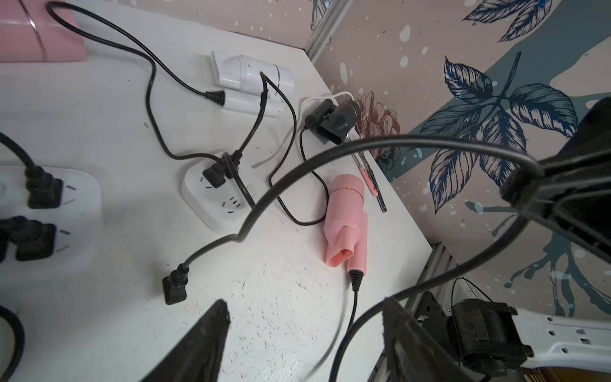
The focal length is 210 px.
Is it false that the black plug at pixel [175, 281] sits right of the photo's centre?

yes

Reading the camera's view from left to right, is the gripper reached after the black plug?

yes

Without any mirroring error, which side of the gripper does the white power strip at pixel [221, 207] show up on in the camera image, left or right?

left

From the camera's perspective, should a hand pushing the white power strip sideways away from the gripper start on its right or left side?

right

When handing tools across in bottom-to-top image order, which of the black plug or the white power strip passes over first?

the black plug

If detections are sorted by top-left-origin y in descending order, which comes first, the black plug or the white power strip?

the black plug

